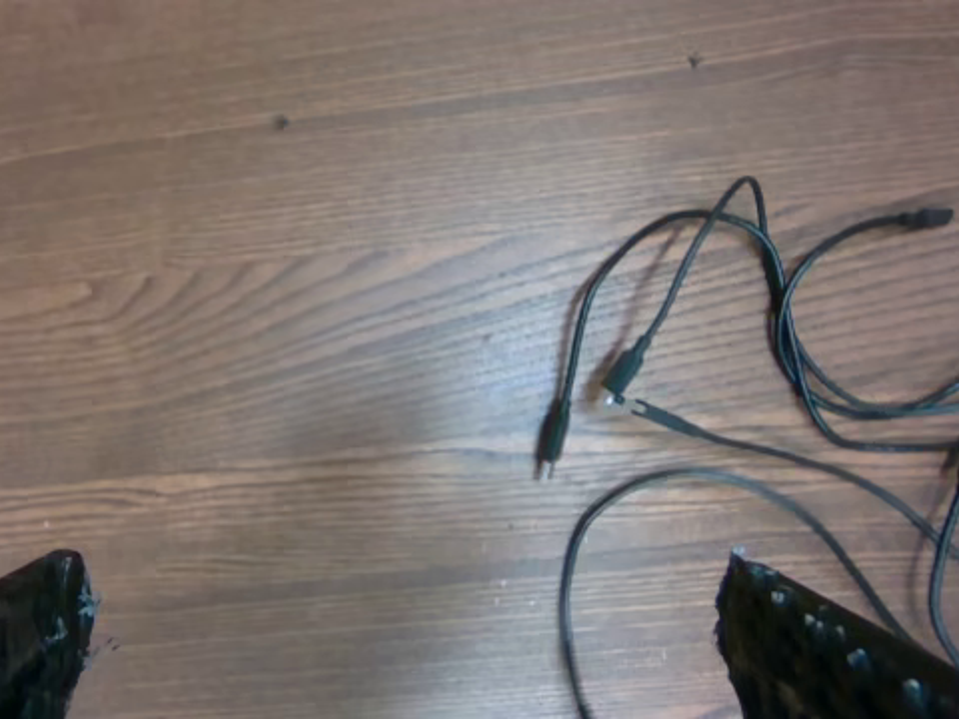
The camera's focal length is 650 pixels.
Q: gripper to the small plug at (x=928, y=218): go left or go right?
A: right
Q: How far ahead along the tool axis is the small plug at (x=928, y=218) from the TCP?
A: about 31.8 cm
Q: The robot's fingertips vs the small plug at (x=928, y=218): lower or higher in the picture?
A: lower
